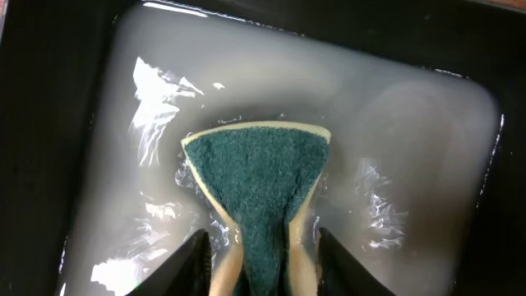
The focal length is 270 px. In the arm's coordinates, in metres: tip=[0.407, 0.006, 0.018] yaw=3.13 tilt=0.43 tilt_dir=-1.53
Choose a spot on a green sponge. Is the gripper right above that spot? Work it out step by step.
Green sponge: at (258, 160)
Going straight down, the gripper lands at: (261, 242)
Error right in the picture: about 0.000 m
Error up in the picture: about 0.030 m
Picture right, in the arm's axes = (cos(yaw), sin(yaw)) = (cos(3.13), sin(3.13)) = (-1.000, 0.012)
Picture up, in the arm's axes = (-sin(yaw), cos(yaw)) = (-0.012, -1.000)
Move = error right * picture right + error up * picture up = 0.000 * (-1.000, 0.012) + 0.030 * (-0.012, -1.000) = (0.000, -0.030) m
Goal = tip + move = (0.407, 0.006) + (0.000, -0.030) = (0.407, -0.024) m
Distance to move = sqrt(0.000^2 + (-0.030)^2) = 0.030 m
Lined up (within 0.02 m)? 0.030 >= 0.02, so no
